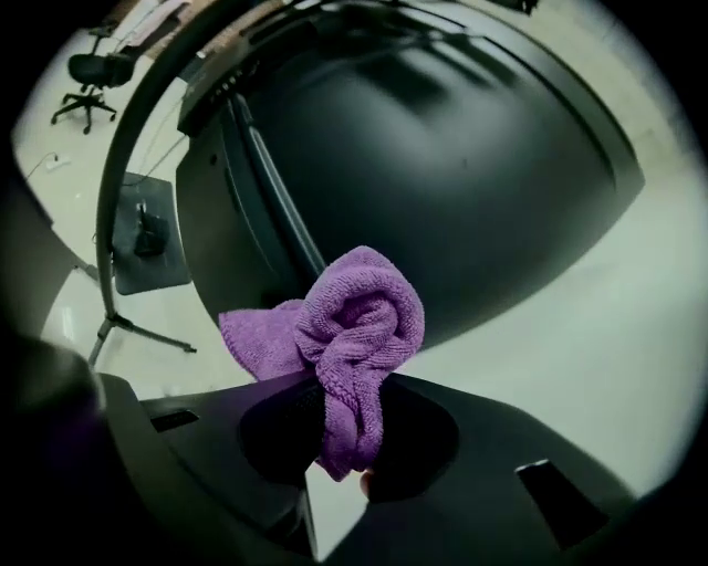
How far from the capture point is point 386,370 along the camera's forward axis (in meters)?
0.087

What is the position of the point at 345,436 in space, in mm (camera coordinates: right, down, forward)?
(-4, 82, 71)

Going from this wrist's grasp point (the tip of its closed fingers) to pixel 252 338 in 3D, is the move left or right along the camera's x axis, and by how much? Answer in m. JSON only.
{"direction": "left", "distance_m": 0.059}

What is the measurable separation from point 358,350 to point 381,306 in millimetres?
26

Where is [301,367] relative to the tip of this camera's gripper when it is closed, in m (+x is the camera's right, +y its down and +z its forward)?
(-0.026, -0.001, -0.011)

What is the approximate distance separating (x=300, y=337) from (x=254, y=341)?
0.034m

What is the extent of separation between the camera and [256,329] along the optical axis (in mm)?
98

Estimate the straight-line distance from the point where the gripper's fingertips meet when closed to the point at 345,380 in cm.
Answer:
2.6

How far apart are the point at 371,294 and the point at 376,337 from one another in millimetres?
23

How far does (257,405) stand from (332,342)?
0.047 m

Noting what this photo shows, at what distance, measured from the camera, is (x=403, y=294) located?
0.277 feet

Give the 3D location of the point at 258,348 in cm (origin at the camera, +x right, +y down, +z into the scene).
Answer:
(-6.2, 4.2, 9.6)

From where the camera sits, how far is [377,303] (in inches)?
3.40

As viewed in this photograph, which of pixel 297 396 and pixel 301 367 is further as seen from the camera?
pixel 301 367

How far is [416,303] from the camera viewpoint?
87 mm

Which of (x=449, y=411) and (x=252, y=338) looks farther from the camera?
(x=252, y=338)

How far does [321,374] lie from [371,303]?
46mm

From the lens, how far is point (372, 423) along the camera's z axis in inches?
2.91

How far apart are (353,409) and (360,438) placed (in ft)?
0.065

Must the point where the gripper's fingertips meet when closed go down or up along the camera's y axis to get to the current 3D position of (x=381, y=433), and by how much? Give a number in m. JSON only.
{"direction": "down", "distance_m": 0.029}

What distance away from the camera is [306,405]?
0.233ft

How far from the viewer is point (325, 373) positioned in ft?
0.264

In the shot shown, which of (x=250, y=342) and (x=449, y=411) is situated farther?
(x=250, y=342)

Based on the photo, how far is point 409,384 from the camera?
76 millimetres

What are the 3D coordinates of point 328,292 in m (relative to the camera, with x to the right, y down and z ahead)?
(-0.013, 0.004, 0.084)
